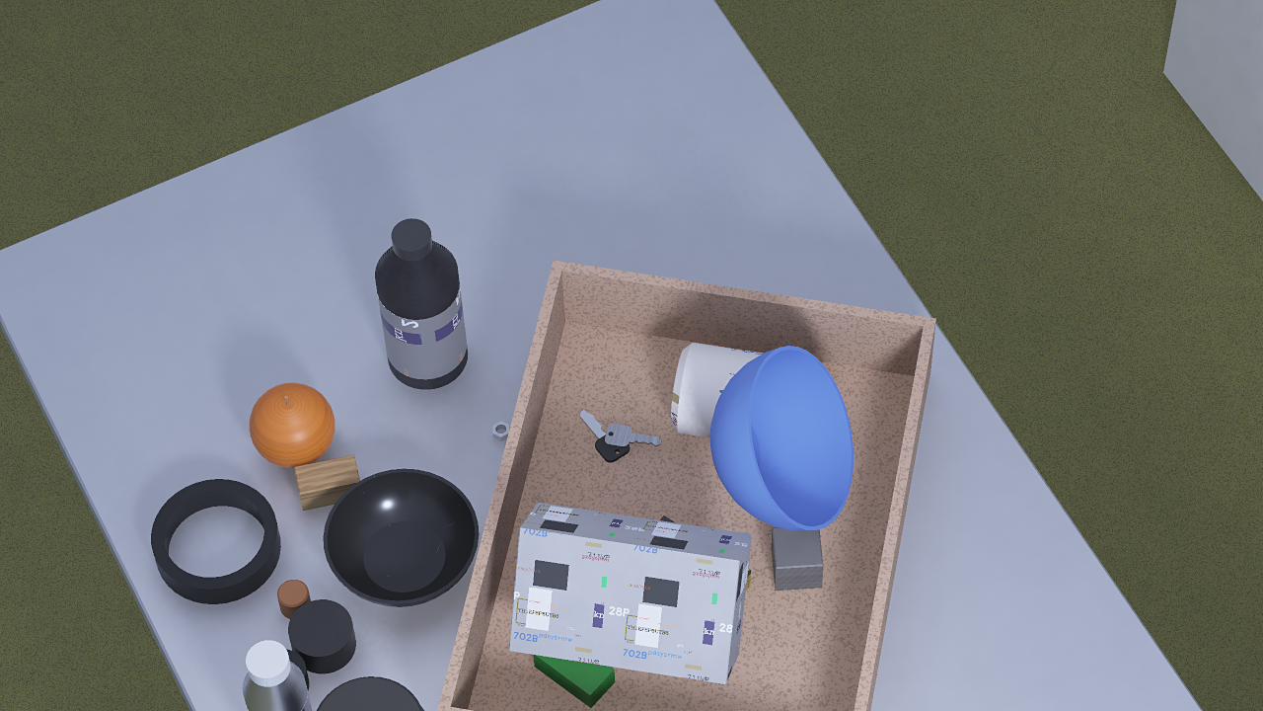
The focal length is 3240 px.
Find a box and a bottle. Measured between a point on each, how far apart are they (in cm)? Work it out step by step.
Box: pixel (630, 592), depth ≈ 232.1 cm
Bottle: pixel (420, 308), depth ≈ 245.3 cm
Gap in the image plane ≈ 25.9 cm
Depth gap = 245.3 - 232.1 = 13.2 cm
Distance = √(gap in the image plane² + depth gap²) = √(25.9² + 13.2²) = 29.1 cm
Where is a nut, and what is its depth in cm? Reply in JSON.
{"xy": [499, 427], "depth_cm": 252.4}
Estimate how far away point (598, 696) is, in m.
2.389
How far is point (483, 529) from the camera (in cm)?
239.2
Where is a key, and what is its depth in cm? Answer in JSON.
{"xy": [600, 442], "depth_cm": 251.0}
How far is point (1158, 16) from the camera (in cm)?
390.2
